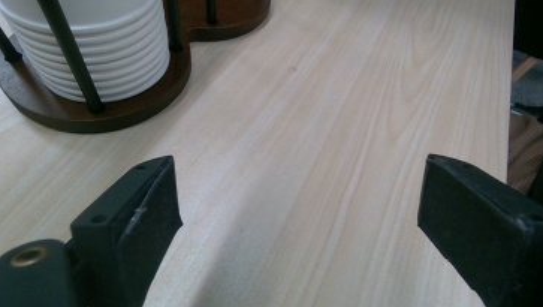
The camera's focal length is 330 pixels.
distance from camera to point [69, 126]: 16.8 cm.
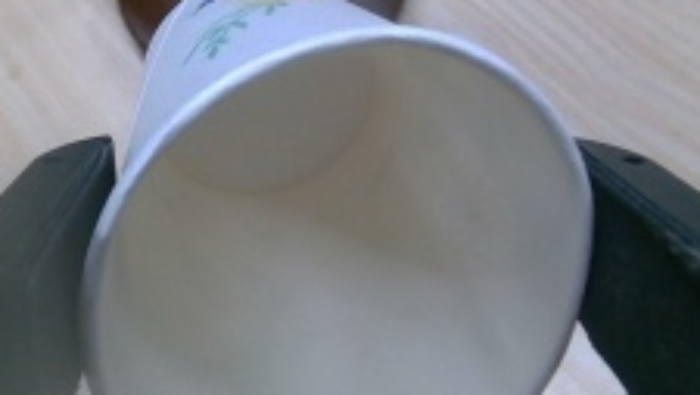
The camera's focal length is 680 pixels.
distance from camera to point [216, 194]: 15.8 cm.
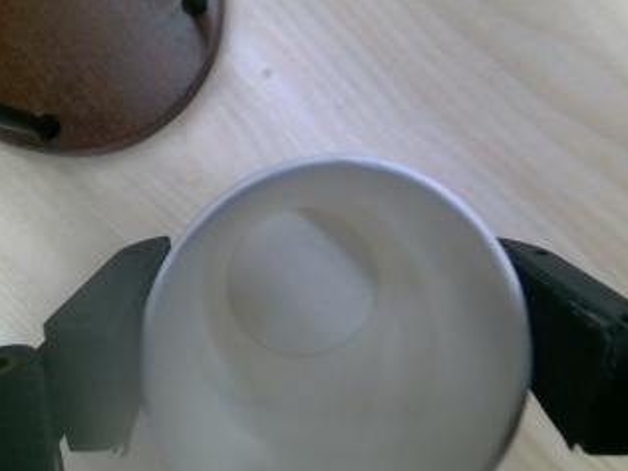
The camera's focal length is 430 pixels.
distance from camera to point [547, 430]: 16.7 cm.
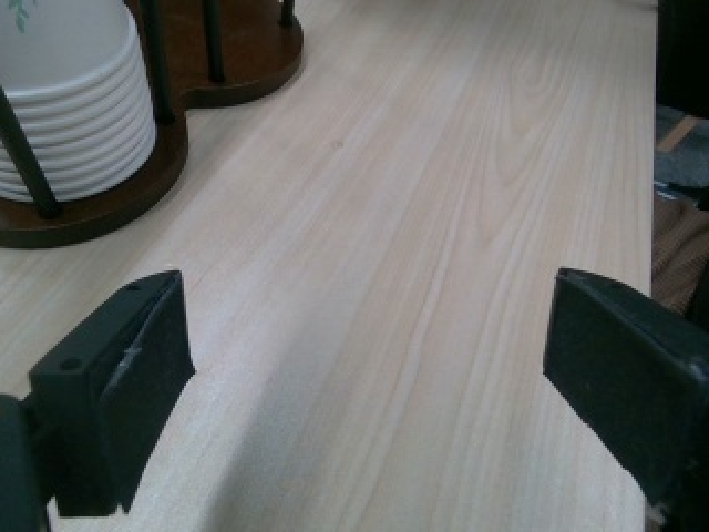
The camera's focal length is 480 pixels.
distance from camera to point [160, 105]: 19.5 cm.
